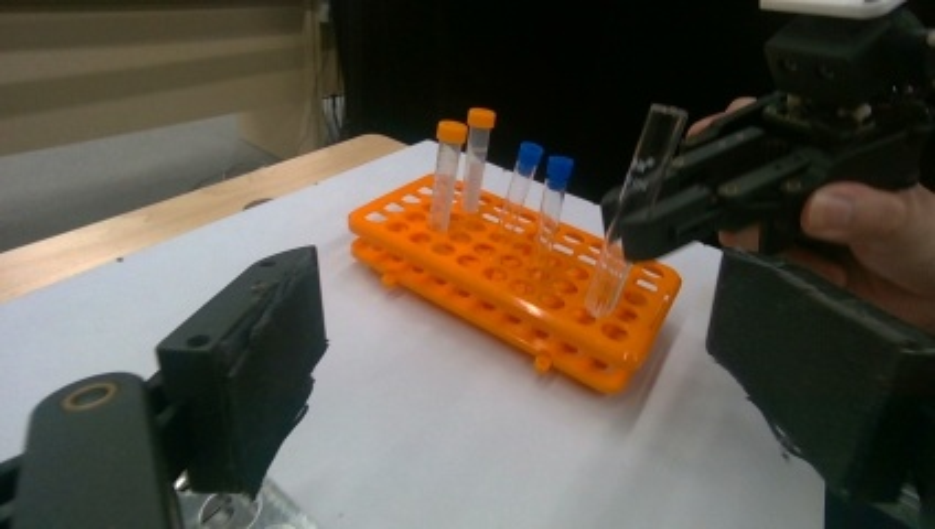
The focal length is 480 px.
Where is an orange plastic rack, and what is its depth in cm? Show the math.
Location: (473, 267)
Edges: (353, 213), (654, 339)
Span in the image = √((654 - 353)² + (339 - 213)²) = 326 px
Real span ≈ 24.1 cm
Distance = focal length · real span / span in the image = 480 · 24.1 / 326 = 35.5 cm
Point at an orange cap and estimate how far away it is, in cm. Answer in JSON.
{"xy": [453, 128], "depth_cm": 33.9}
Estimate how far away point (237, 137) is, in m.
2.13
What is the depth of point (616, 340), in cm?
30.8
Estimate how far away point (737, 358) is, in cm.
9.0
